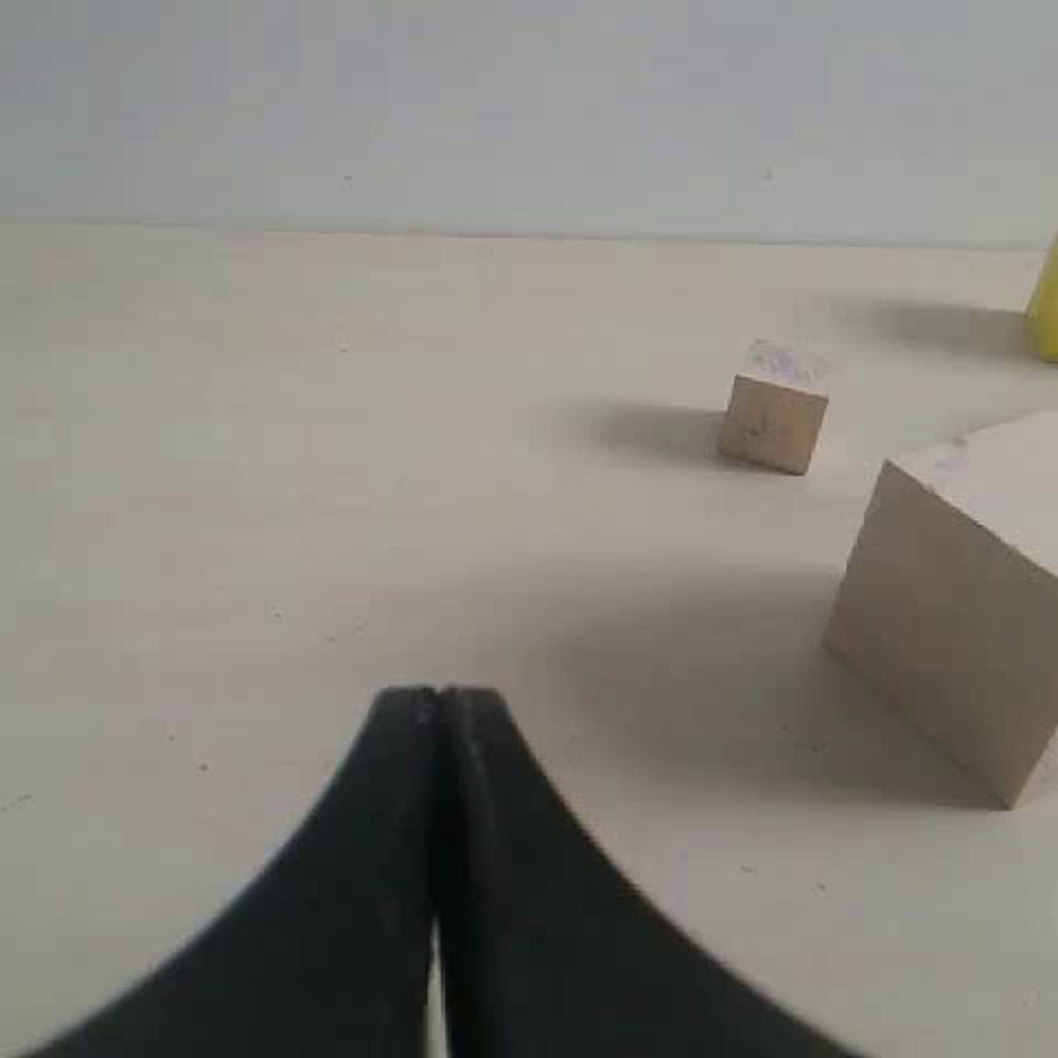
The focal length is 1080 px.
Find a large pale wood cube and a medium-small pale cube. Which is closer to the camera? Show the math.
Large pale wood cube: at (992, 600), depth ≈ 31.6 cm
Medium-small pale cube: at (776, 408), depth ≈ 46.1 cm
Comparison: 31.6 < 46.1
Closer: large pale wood cube
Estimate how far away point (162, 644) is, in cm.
37.2
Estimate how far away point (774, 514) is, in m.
0.449
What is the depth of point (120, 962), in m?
0.280
